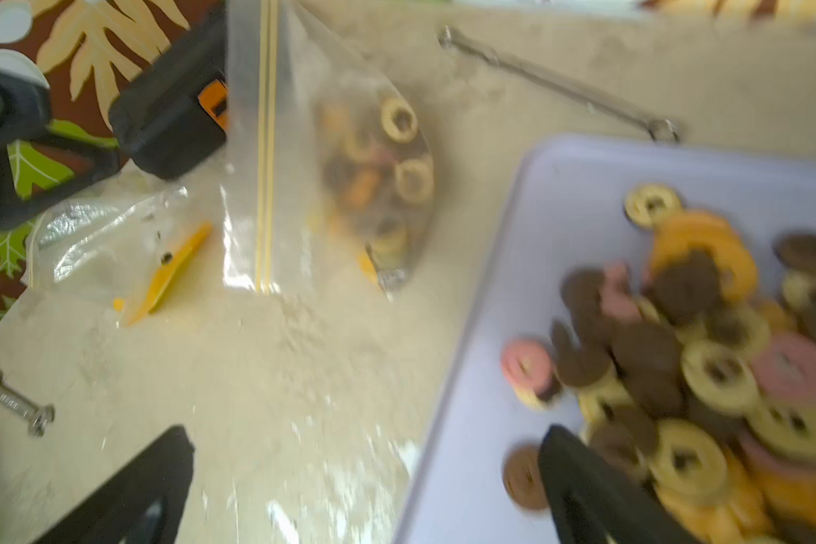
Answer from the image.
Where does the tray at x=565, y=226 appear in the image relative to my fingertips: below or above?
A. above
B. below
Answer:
A
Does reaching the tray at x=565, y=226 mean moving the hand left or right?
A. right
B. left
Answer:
A
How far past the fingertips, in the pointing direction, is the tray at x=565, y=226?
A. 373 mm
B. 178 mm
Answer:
B
